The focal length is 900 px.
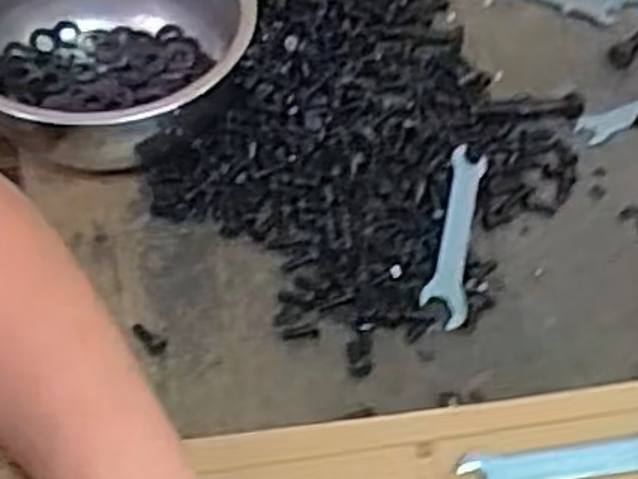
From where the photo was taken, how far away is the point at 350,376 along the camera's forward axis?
1.502 ft

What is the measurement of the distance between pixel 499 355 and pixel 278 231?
0.453 feet

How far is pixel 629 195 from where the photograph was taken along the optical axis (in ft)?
1.790

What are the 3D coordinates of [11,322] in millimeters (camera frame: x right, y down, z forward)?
(-112, 30, 326)

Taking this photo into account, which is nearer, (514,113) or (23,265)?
(23,265)

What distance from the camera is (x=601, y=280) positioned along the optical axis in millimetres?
507

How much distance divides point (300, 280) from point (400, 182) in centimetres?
8.6

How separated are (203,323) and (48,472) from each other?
168mm

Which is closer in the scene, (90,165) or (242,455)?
(242,455)

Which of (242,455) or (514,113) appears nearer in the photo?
(242,455)

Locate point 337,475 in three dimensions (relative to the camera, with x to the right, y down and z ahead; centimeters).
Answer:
(0.8, 10.4, 39.0)

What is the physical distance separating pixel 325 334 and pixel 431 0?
279 millimetres

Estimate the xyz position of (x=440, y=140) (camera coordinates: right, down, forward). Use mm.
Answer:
(71, -57, 539)

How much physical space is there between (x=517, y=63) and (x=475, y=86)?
0.040 meters

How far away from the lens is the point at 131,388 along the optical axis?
1.075ft

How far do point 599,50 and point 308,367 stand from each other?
31.0 cm

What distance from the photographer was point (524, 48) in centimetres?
61.4

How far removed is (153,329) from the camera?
466 mm

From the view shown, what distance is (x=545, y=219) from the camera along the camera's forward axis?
20.92 inches

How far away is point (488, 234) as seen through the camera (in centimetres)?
51.8

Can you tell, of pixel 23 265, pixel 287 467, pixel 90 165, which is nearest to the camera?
pixel 23 265

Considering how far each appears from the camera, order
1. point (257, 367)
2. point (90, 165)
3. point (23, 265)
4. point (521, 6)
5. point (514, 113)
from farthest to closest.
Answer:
point (521, 6) → point (514, 113) → point (90, 165) → point (257, 367) → point (23, 265)

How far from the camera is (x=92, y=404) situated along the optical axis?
0.317m
